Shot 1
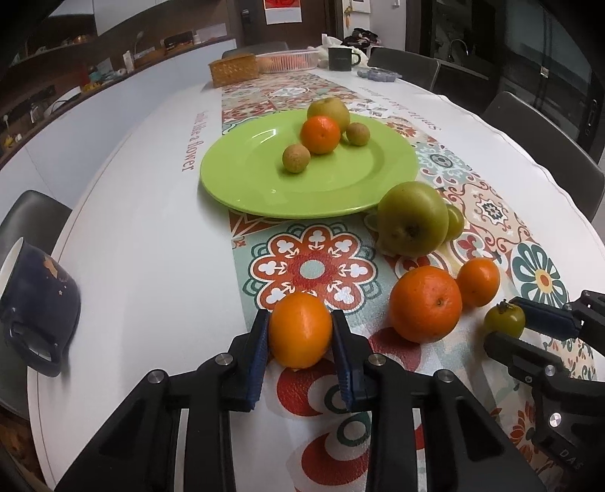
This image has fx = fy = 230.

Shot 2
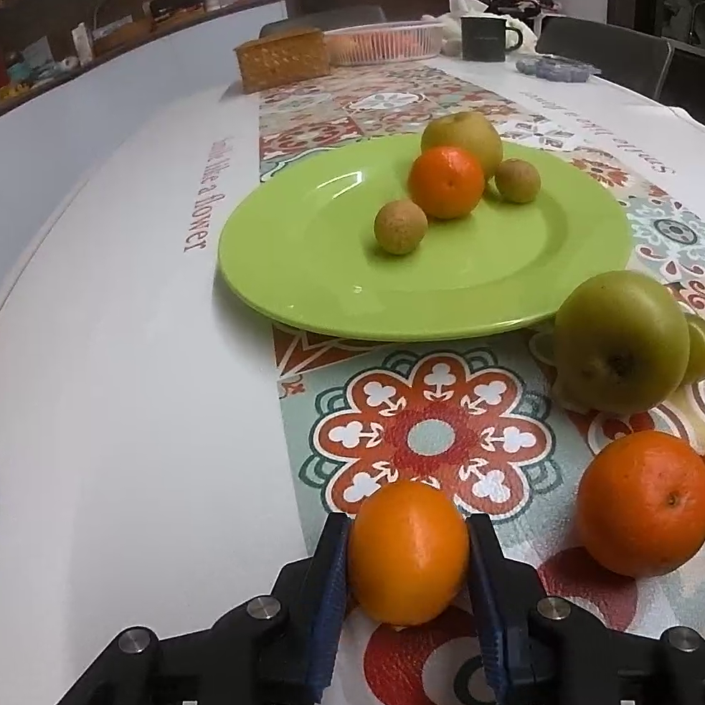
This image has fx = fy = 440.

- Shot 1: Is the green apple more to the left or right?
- Right
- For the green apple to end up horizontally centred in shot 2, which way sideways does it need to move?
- Left
